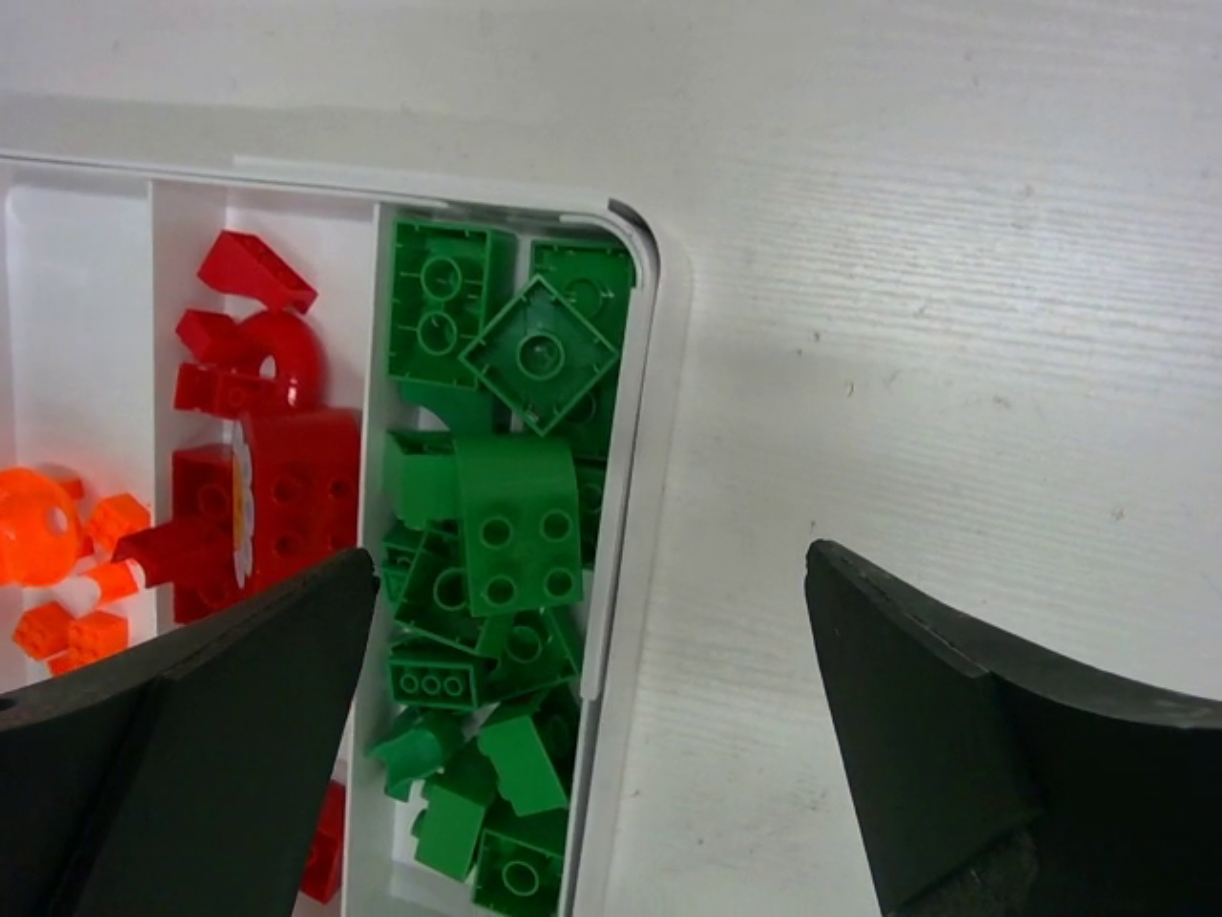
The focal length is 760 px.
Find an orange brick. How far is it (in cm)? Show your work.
Pixel: (41, 635)
Edges: (26, 611), (64, 649)
Size in the image = √((64 − 26)² + (649 − 611)²) = 54 px
Real size ≈ 2.1 cm
Depth = focal length × real size / size in the image = 760 × 2.1 / 54 = 29.6 cm
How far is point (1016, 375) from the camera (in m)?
0.218
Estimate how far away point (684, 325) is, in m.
0.237
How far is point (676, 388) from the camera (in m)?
0.240
